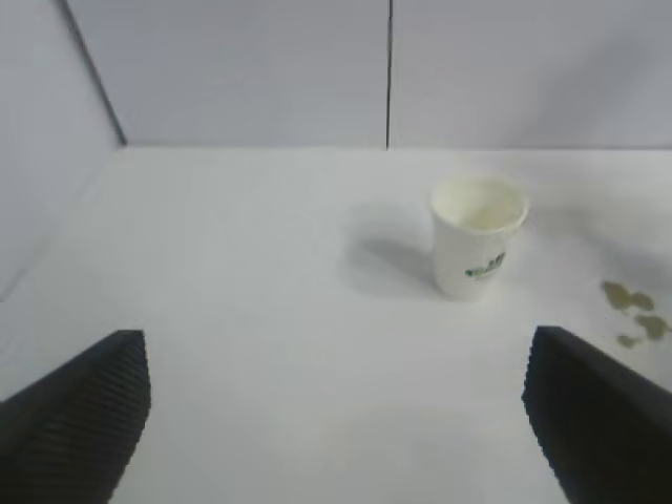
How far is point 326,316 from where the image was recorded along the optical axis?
0.509 meters

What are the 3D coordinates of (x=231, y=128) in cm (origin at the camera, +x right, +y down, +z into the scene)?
(-15.2, -14.8, 74.0)

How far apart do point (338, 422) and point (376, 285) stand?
150mm

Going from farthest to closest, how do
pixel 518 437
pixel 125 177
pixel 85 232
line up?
pixel 125 177 → pixel 85 232 → pixel 518 437

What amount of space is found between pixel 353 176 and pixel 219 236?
0.183 metres

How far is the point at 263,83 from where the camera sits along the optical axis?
27.10 inches

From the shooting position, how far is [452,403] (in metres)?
0.442

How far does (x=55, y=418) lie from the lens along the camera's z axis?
0.280 ft

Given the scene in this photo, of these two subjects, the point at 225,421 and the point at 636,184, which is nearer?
the point at 225,421

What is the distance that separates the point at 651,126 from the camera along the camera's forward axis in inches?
27.53

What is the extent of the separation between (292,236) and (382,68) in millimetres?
241

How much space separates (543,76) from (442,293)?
1.042ft

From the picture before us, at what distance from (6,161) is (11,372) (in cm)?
21.6

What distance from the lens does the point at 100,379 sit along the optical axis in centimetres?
9.9

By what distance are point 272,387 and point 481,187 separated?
0.259 metres

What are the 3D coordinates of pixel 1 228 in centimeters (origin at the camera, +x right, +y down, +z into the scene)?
(-34.2, -0.9, 54.8)

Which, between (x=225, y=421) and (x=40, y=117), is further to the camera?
(x=40, y=117)

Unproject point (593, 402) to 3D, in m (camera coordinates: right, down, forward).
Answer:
(0.045, 0.029, 0.097)

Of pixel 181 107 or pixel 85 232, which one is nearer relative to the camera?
pixel 85 232

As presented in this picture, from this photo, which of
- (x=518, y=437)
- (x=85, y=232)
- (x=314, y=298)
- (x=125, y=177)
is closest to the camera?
(x=518, y=437)

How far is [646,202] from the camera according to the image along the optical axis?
2.038 ft

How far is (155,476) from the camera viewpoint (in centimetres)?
40.2

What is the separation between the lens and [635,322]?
501mm
